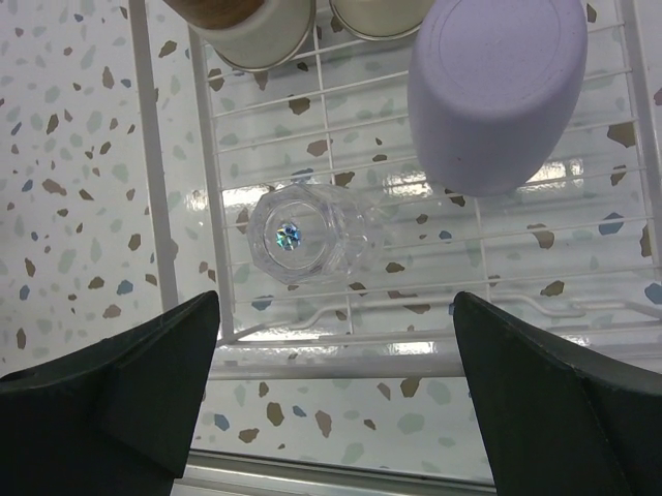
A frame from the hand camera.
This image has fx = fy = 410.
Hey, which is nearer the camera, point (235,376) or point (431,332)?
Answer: point (431,332)
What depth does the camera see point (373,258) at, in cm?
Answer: roughly 29.7cm
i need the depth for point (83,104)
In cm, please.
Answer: roughly 36.9cm
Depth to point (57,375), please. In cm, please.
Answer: roughly 7.3cm
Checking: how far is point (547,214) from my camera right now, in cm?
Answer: roughly 26.5cm
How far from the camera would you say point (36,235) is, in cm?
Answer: roughly 38.6cm
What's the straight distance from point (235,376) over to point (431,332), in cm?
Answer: roughly 16.2cm
